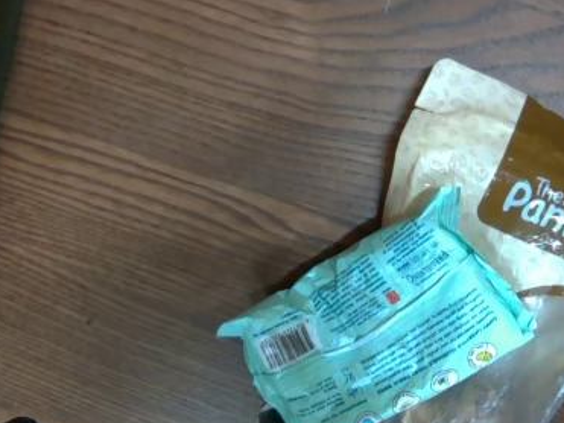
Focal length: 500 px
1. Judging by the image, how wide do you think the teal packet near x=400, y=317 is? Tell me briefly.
About 7.3 cm, judging by the image.
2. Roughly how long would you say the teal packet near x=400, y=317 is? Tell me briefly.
11.4 cm end to end.
